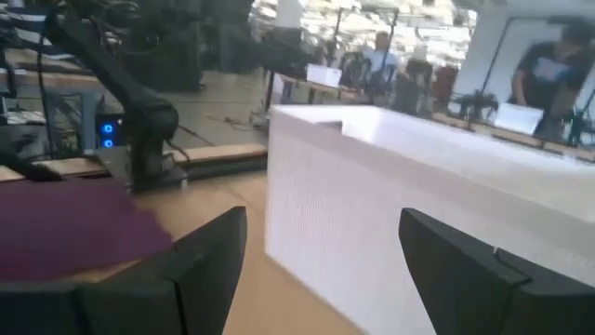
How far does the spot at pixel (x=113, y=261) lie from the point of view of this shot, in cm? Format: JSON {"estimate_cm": 37.3}
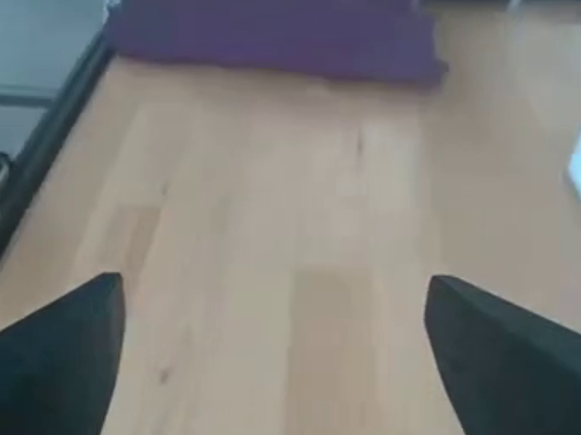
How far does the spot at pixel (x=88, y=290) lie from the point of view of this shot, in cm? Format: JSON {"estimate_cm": 9.5}
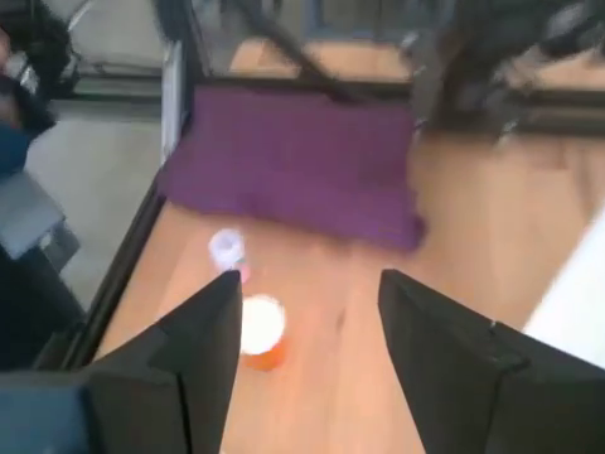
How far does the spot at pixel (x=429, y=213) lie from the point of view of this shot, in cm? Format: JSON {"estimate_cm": 46.8}
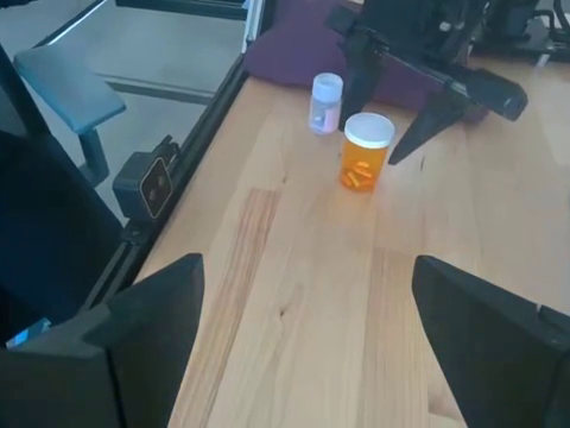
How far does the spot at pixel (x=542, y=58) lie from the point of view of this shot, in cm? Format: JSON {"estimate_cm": 56.4}
